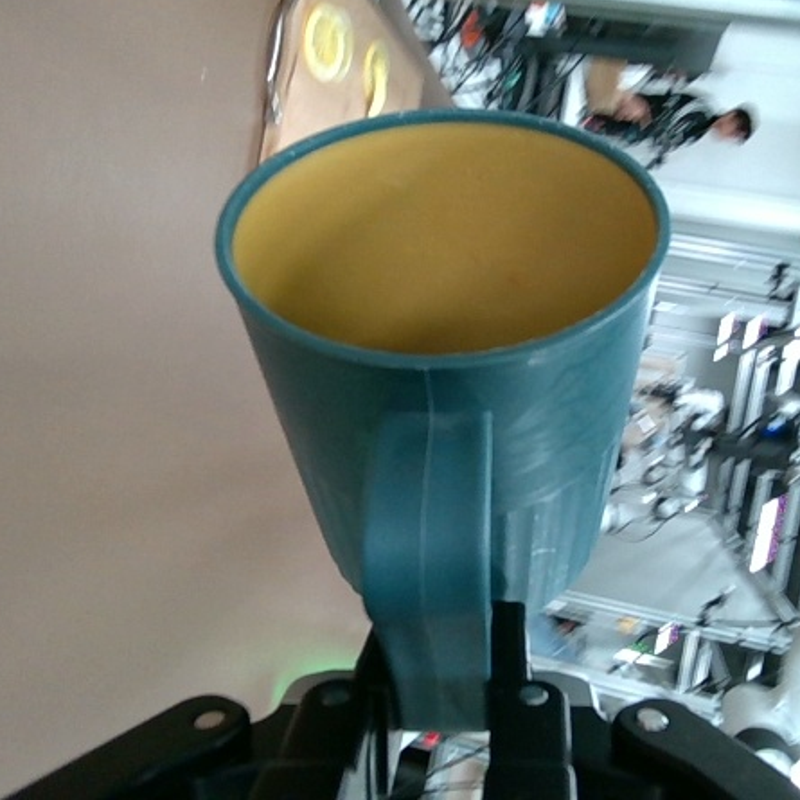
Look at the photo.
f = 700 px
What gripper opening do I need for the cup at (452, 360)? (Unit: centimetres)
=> I'd say 6.7 centimetres.
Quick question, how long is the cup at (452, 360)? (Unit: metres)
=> Approximately 0.107 metres.
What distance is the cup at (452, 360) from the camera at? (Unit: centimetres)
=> Around 9.9 centimetres.
